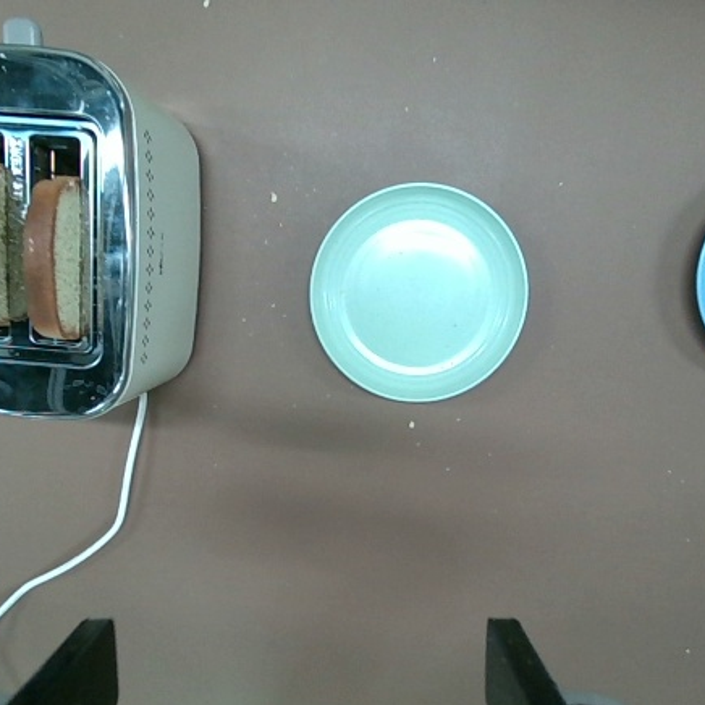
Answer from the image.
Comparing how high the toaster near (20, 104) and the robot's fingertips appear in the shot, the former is higher.
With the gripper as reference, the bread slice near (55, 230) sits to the left.
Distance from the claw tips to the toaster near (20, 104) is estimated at 40.1 centimeters.
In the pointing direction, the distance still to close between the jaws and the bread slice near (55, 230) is 23.4 centimeters.
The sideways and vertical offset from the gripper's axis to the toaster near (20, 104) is 20.0 centimeters left and 23.0 centimeters up.
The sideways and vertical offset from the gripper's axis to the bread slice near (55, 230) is 16.8 centimeters left and 14.4 centimeters up.
